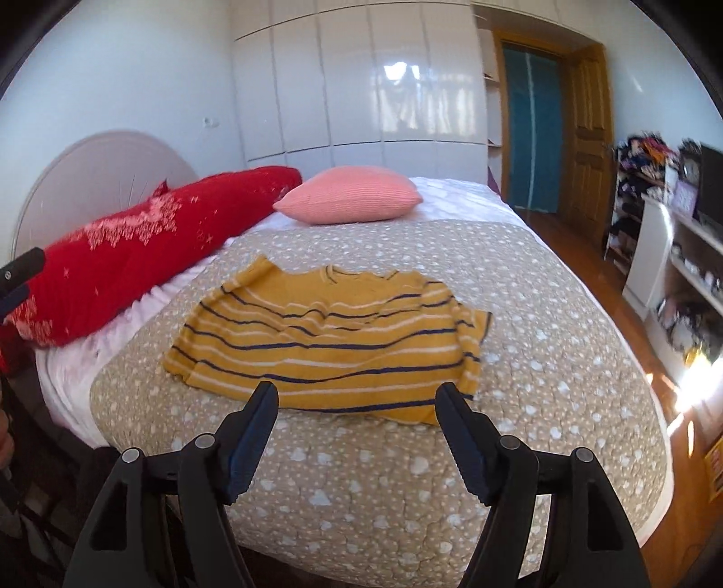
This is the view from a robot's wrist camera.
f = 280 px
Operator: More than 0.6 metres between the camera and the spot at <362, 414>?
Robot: no
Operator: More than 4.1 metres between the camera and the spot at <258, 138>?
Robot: no
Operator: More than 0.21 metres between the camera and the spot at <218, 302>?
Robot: yes
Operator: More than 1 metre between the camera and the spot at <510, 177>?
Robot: yes
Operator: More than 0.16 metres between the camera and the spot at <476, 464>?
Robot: no
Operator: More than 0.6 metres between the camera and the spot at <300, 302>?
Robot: no
